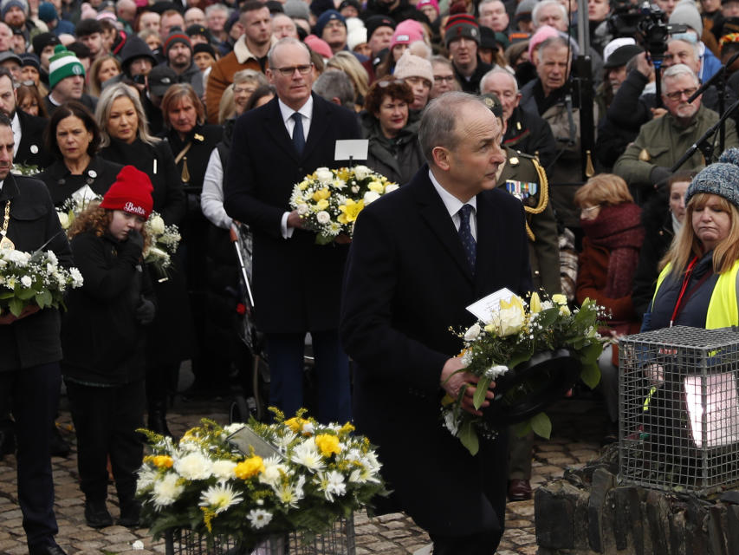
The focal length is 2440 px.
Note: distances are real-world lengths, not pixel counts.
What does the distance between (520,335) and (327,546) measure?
39.0 inches

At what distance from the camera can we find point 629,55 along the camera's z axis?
20953mm

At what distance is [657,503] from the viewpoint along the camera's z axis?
959cm

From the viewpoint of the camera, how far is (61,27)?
118ft

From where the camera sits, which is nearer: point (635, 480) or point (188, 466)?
point (188, 466)

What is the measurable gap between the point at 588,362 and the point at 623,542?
1212 millimetres

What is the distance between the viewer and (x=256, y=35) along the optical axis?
22181 mm

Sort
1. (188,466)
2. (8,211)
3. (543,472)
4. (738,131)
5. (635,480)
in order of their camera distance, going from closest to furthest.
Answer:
(188,466) < (635,480) < (8,211) < (543,472) < (738,131)

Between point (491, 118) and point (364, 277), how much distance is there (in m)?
0.76

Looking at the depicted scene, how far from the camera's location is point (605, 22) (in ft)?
87.3

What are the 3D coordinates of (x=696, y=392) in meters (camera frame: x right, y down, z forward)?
(1.27, 0.45, 9.47)

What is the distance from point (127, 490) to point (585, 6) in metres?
8.07

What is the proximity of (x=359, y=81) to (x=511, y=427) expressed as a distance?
12.6 meters

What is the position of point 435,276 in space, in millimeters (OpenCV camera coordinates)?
(243, -5, 8994)

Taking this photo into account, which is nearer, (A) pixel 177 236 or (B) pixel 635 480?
(B) pixel 635 480

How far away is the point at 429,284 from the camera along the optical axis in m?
8.97

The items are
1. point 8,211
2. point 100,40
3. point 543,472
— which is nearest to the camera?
point 8,211

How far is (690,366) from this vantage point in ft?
31.1

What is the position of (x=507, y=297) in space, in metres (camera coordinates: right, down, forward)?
(0.49, 0.07, 8.75)

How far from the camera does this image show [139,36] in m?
26.5

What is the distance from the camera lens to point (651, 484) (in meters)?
9.83

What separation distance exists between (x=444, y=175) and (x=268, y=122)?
5.23 meters

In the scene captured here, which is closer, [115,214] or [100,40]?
[115,214]
